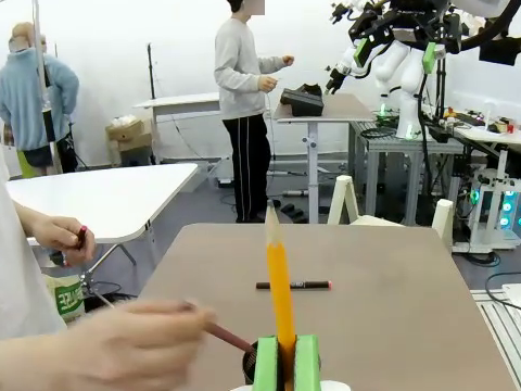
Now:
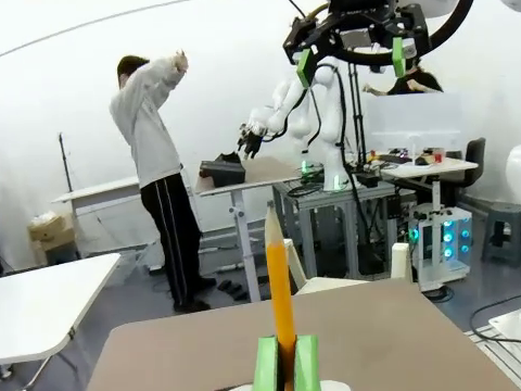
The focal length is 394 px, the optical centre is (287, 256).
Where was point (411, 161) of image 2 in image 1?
[485, 125]
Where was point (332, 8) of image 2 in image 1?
[392, 5]
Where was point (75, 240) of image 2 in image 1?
[151, 145]
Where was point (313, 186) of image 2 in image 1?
[386, 130]
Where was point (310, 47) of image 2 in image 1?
[368, 36]
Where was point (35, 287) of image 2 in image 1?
[116, 183]
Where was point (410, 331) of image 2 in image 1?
[423, 272]
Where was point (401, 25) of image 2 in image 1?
[440, 30]
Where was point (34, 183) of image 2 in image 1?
[117, 86]
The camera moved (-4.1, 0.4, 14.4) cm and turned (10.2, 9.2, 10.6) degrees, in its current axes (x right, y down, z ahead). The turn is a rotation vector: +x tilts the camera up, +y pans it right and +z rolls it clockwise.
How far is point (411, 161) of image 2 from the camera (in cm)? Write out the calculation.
In image 1: (485, 125)
Lens distortion: too large to triangulate
Depth: about 265.7 cm
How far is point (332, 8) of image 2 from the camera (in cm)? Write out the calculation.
In image 1: (392, 5)
Lens distortion: too large to triangulate
Depth: about 38.0 cm
